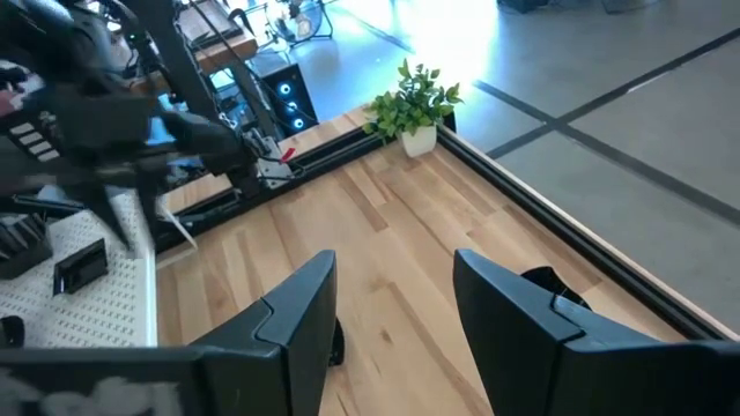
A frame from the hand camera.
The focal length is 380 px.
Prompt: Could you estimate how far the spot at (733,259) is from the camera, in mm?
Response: 1320 millimetres

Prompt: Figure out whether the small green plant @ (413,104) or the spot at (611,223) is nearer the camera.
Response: The small green plant @ (413,104)

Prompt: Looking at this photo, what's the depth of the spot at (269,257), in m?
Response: 0.624 metres

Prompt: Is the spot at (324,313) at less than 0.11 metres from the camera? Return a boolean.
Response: True

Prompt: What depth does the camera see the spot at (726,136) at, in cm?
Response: 173.2 centimetres

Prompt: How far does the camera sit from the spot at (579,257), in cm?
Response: 49.5 centimetres

